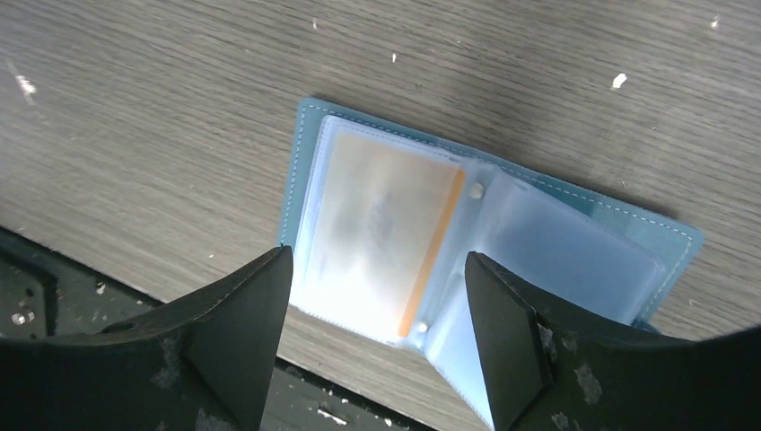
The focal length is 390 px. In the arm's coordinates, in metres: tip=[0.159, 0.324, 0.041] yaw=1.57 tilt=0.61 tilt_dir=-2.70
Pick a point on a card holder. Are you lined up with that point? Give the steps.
Card holder: at (403, 199)
Spot straight below the gripper: (387, 243)
Gap right in the image ~ 0.006 m
Gap up in the image ~ 0.020 m
Image right, in the arm's axes = (cos(yaw), sin(yaw)) = (cos(1.57), sin(1.57)) = (0.001, 1.000)
Image up, in the arm's axes = (-sin(yaw), cos(yaw)) = (-1.000, 0.001)
Move = gap right * image right + gap up * image up = 0.006 * (0.001, 1.000) + 0.020 * (-1.000, 0.001) = (-0.020, 0.006) m
Goal = tip + move = (0.159, 0.324) + (-0.020, 0.006) = (0.139, 0.330) m
Length of the move = sqrt((-0.020)**2 + 0.006**2) = 0.021 m
Lined up (within 0.02 m)? 0.021 >= 0.02, so no
